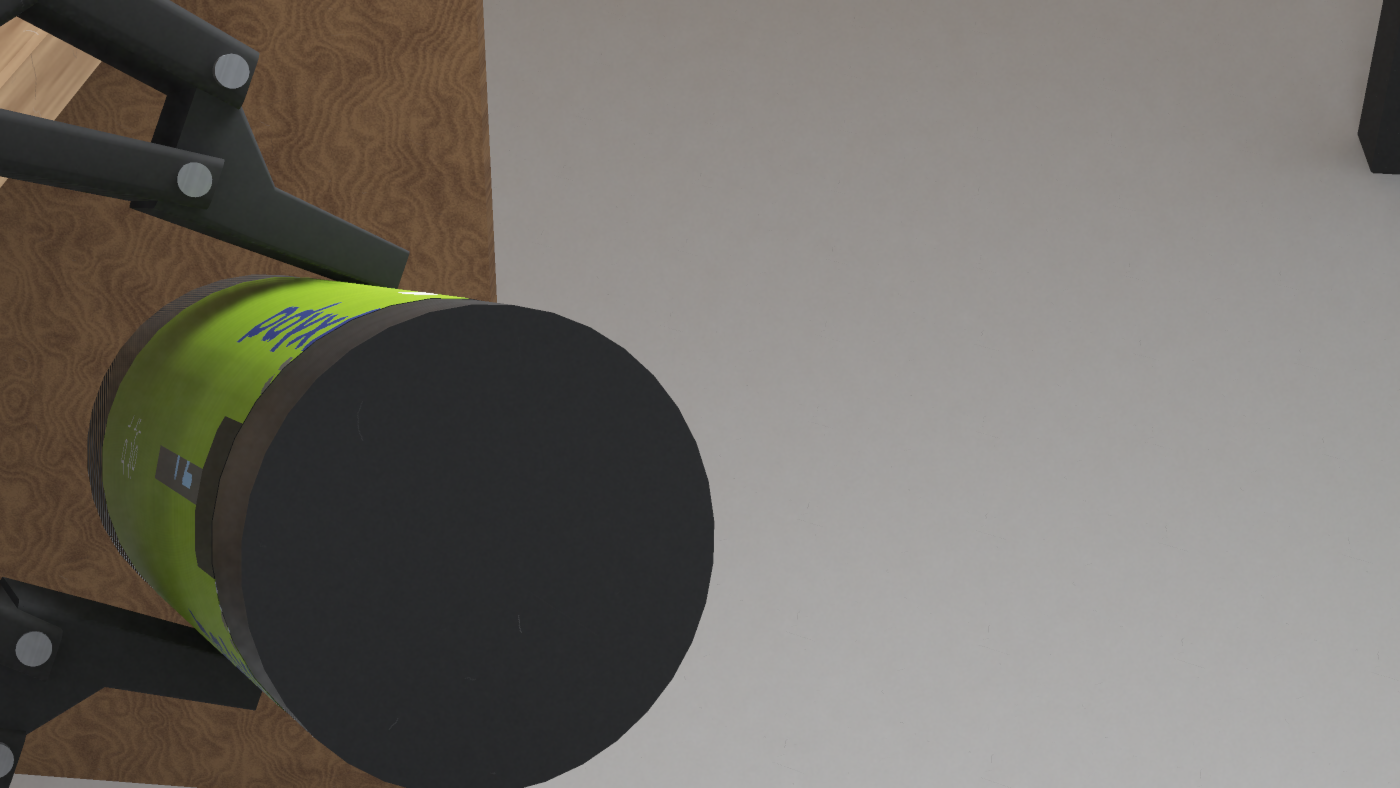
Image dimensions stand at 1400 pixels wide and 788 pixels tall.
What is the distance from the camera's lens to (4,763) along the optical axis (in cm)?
27.8

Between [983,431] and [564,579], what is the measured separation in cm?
185.2

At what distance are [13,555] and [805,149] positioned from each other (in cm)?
126.4

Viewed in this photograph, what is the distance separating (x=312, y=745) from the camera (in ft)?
5.289

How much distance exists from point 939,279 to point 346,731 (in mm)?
2109

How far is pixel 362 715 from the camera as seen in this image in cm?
23.0

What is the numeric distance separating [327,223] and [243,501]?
75 mm

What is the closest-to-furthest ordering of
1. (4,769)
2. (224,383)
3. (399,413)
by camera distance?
(399,413) → (224,383) → (4,769)

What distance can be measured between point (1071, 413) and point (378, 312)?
189.6 cm

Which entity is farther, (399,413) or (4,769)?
(4,769)

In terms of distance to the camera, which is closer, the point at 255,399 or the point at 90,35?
the point at 255,399

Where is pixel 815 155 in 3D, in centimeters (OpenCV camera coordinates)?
(13.6, -28.1, 255.7)

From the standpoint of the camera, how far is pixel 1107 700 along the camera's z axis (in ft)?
5.717

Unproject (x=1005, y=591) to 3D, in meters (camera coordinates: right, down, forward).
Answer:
(0.262, 0.169, 1.860)

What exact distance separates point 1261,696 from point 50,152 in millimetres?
1592

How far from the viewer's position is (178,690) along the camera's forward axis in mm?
289

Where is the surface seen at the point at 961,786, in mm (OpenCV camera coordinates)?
(200, 300, 1657)

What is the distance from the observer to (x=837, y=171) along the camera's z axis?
8.276 ft

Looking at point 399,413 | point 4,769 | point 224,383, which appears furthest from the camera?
point 4,769

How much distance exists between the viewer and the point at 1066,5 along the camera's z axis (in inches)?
115.99

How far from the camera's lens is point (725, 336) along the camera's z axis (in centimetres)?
221.0

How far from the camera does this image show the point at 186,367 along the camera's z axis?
0.911 ft
